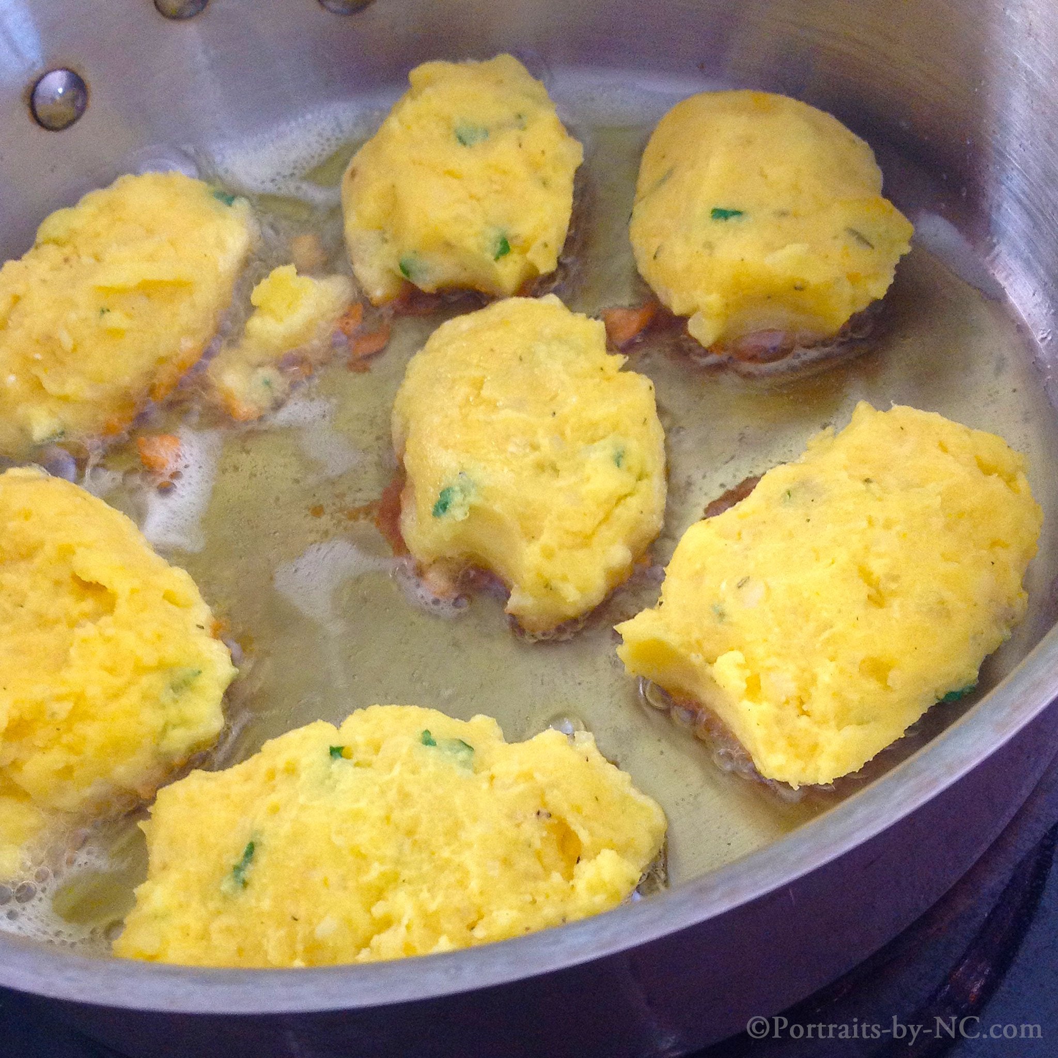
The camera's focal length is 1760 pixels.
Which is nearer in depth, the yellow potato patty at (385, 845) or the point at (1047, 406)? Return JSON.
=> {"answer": "yellow potato patty at (385, 845)"}
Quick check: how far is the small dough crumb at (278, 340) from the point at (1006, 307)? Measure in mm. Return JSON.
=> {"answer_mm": 148}
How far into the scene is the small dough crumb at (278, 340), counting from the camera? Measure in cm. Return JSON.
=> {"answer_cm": 35.9}
